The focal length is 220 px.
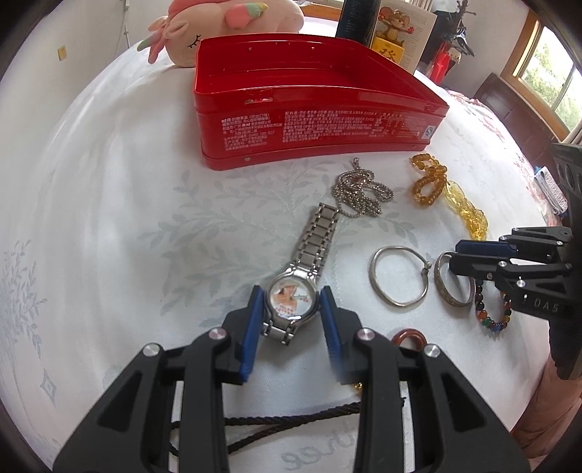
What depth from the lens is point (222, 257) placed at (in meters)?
0.135

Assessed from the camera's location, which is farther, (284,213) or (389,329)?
(284,213)

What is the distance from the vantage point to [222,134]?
5.41 inches

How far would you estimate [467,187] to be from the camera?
20.3 centimetres

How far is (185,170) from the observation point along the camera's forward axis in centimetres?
16.5

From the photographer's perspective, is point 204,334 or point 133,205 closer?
point 204,334

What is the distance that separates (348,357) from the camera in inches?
2.62

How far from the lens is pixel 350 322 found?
87mm

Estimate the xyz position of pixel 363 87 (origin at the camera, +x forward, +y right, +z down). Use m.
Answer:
(0.284, 0.116, -0.245)

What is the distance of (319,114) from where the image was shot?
0.146 m

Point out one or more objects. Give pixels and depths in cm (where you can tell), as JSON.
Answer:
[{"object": "pink plush toy", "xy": [203, 33]}, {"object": "open red tin box", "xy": [313, 120], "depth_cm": 15.0}, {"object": "dark cylinder", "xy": [358, 20]}, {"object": "round silver steel wristwatch", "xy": [293, 299], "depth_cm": 11.5}, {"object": "window", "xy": [545, 73]}, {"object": "white cloth", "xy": [108, 189], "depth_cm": 15.0}]

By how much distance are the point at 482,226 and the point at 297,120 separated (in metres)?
0.217

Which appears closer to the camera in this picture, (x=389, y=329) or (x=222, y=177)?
(x=389, y=329)

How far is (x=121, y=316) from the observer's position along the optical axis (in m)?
0.108

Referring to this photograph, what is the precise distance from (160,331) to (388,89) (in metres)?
0.370

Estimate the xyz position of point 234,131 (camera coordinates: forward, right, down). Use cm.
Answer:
(13.9, -4.0, -7.5)

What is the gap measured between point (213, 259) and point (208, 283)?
0.016 m

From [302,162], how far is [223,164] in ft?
0.215
